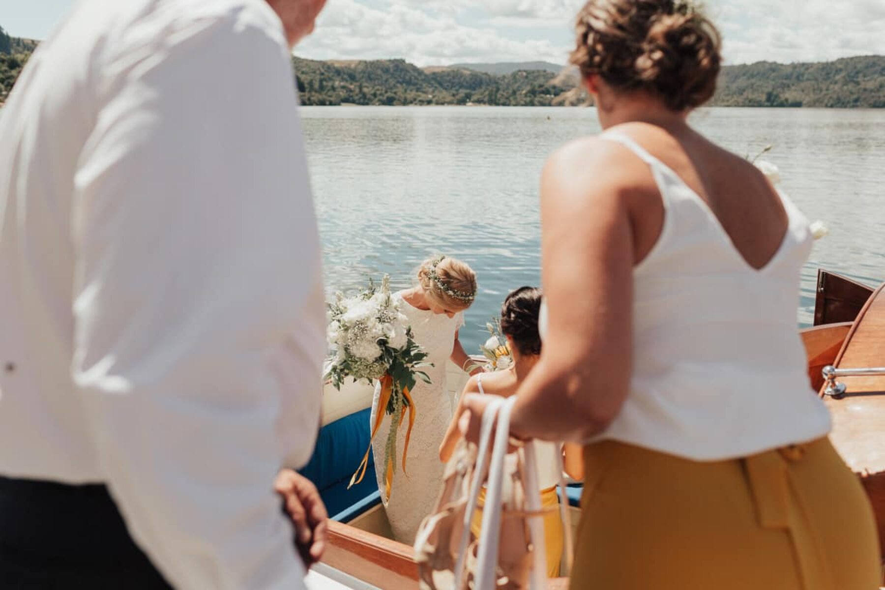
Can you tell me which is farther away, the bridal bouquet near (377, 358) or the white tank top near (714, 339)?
The bridal bouquet.
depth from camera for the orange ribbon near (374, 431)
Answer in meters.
4.260 m.
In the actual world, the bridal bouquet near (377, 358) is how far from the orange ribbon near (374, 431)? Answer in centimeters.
29.2 cm.
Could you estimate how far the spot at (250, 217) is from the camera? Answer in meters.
1.856 m.
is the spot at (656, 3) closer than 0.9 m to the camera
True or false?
False.
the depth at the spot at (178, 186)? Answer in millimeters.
1838 mm.
